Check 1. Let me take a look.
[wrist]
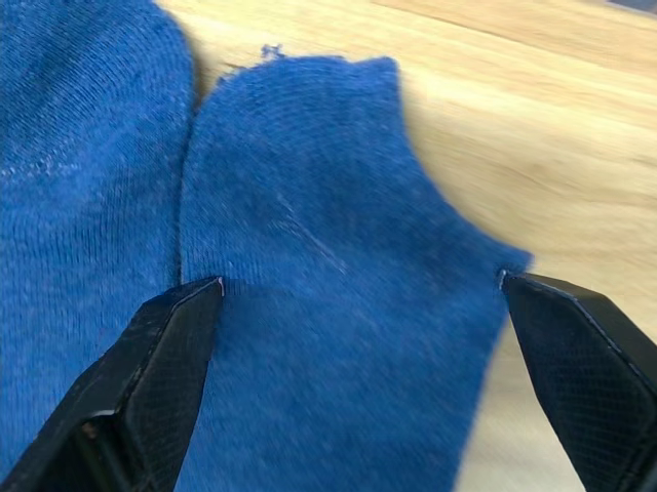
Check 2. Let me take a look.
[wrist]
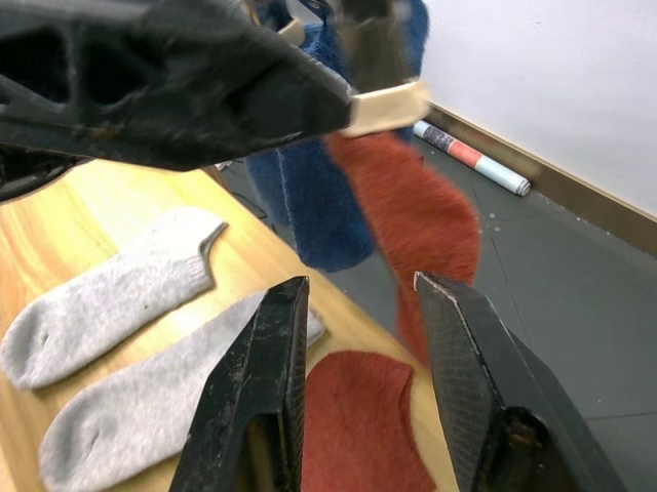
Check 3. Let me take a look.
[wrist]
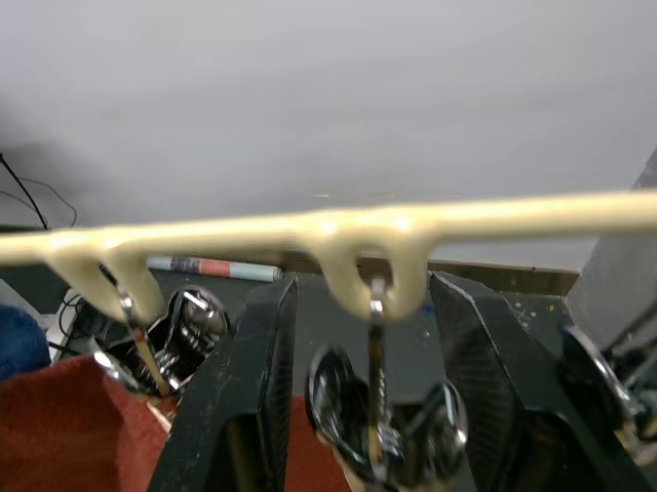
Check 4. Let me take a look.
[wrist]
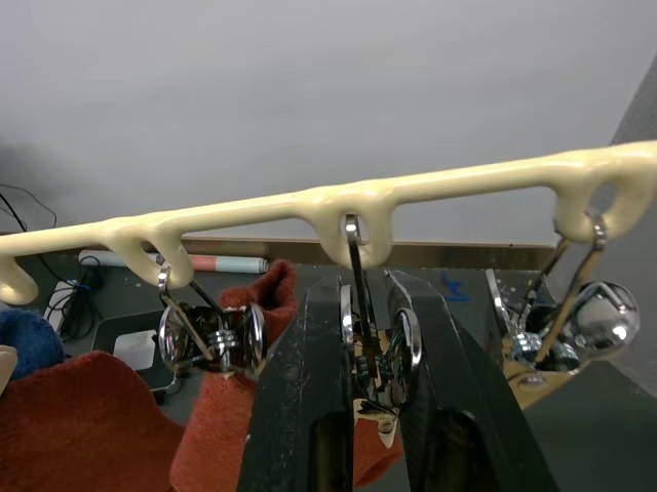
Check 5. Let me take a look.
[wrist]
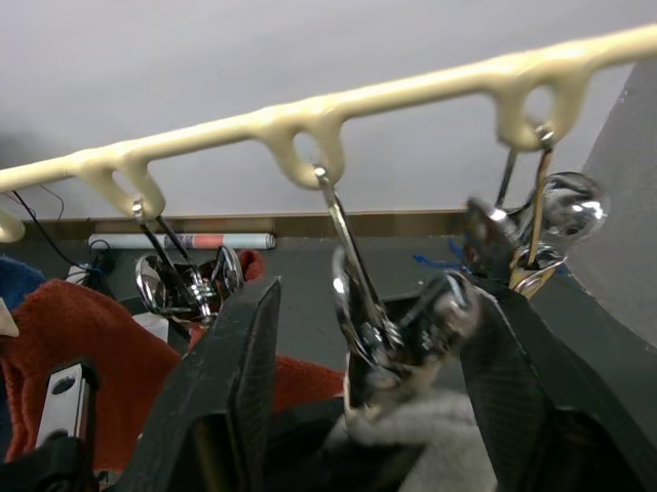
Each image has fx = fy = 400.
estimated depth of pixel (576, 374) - 63 mm.
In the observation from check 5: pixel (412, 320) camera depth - 90 mm.
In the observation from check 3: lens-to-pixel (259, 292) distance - 87 mm.
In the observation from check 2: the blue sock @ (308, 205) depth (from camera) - 184 mm.
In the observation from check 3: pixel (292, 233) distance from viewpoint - 83 mm.
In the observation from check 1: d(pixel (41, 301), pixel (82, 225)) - 23 mm.
